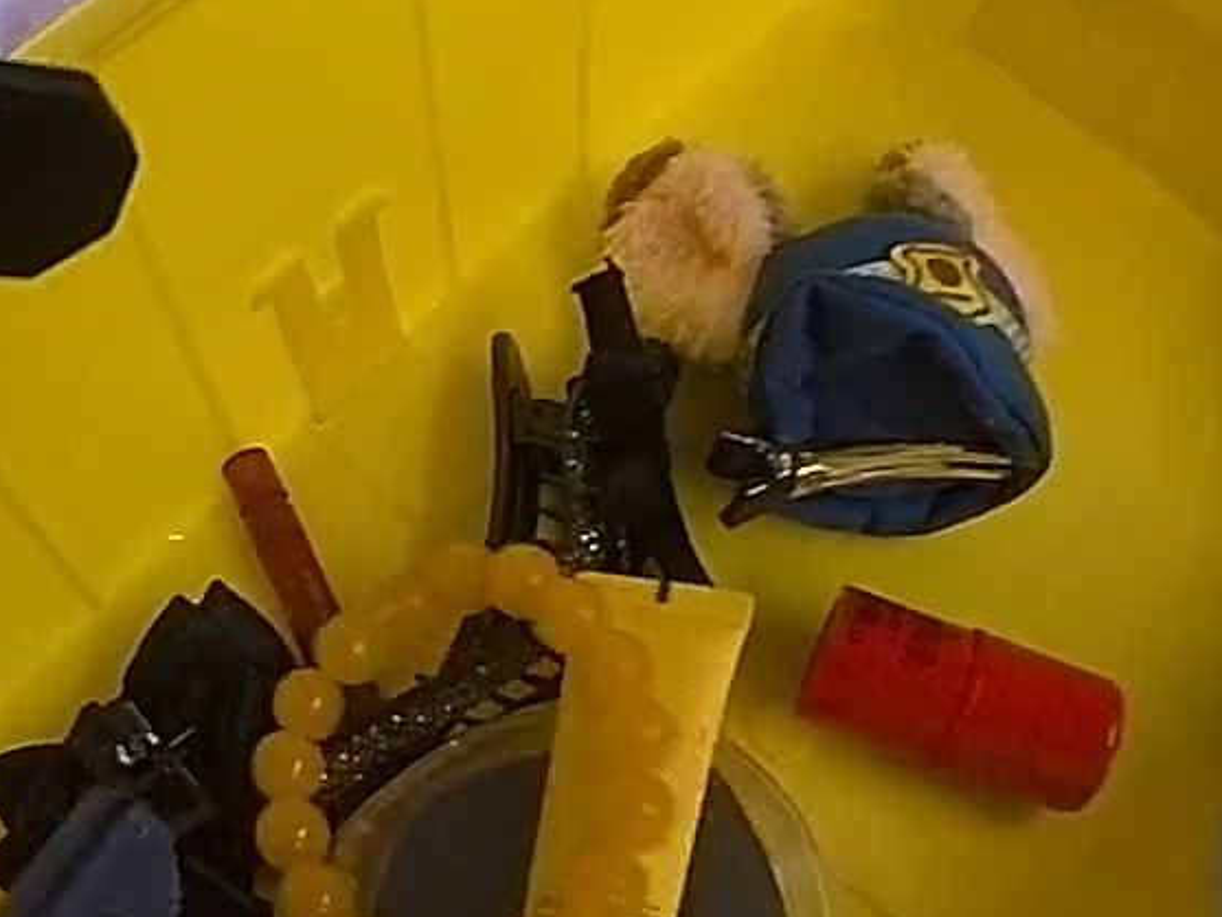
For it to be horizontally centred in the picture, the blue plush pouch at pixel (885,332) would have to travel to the left.
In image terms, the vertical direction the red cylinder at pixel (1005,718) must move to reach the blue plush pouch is up.
